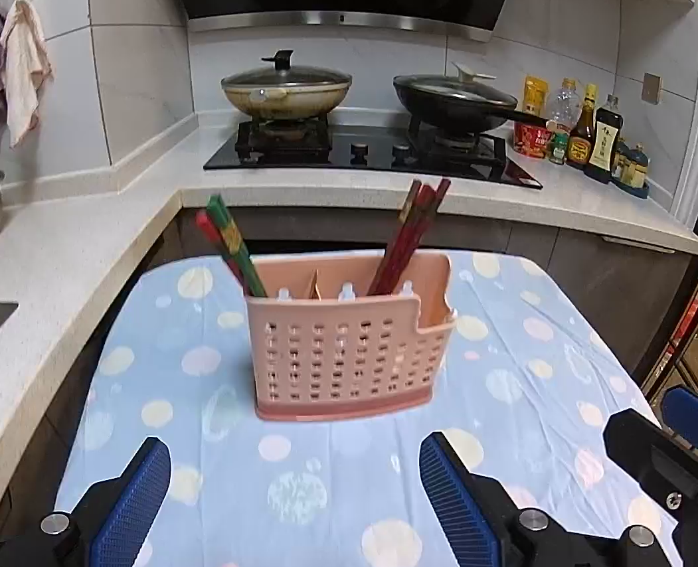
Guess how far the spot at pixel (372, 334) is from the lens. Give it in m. I'd say 0.334 m.
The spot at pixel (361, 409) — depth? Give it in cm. Looks like 39.1 cm.
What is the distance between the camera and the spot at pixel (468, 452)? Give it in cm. Estimated at 36.3 cm.
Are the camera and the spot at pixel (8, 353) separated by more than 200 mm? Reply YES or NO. YES
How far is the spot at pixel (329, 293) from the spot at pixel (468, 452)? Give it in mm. About 206 mm, straight-line.
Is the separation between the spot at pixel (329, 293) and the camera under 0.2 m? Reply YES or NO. NO
